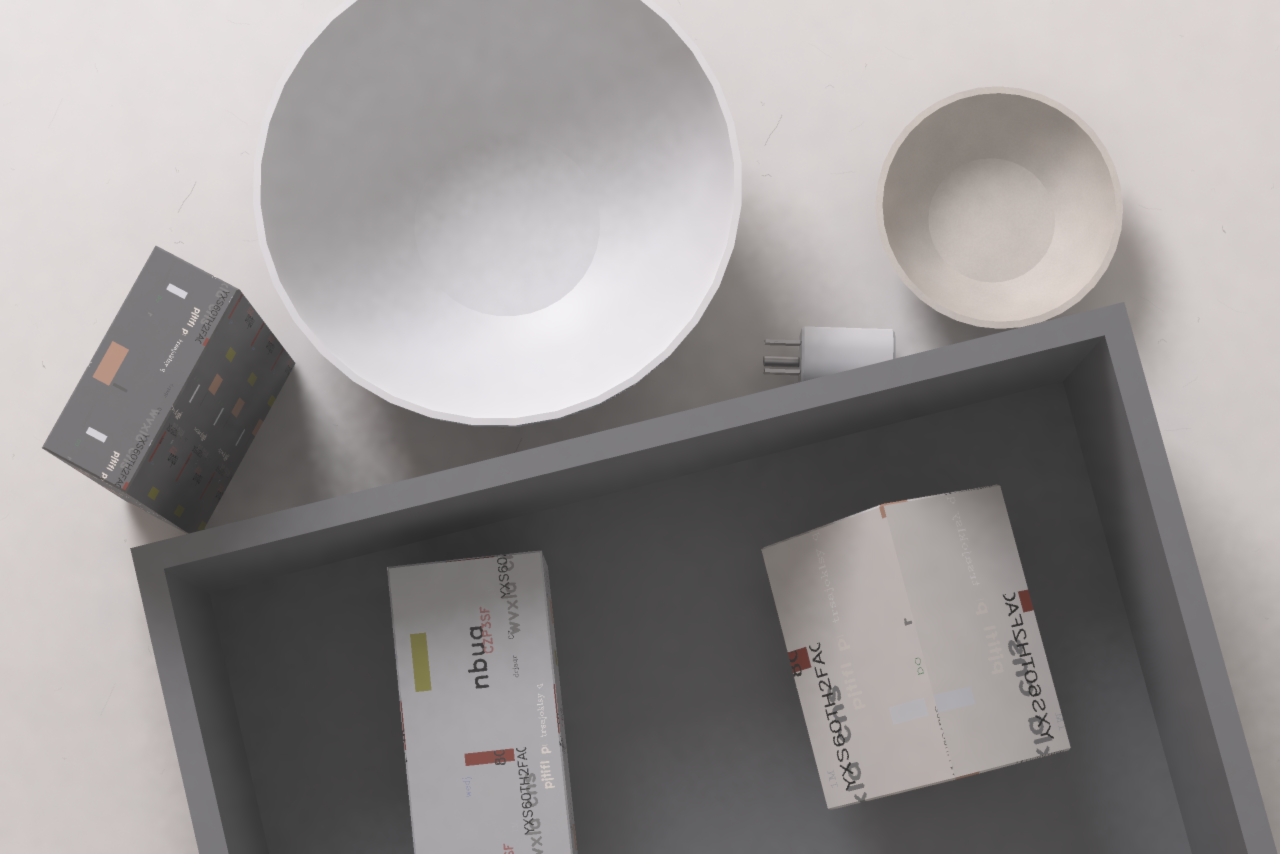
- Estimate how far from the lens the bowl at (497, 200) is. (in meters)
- 1.3 m
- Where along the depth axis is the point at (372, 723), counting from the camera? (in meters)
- 1.2 m
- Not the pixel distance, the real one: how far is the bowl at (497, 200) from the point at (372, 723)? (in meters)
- 0.2 m
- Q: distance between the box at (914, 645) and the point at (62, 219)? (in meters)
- 0.4 m
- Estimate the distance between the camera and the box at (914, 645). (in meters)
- 1.1 m
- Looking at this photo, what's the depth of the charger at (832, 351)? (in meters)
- 1.2 m
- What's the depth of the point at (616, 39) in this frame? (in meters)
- 1.2 m
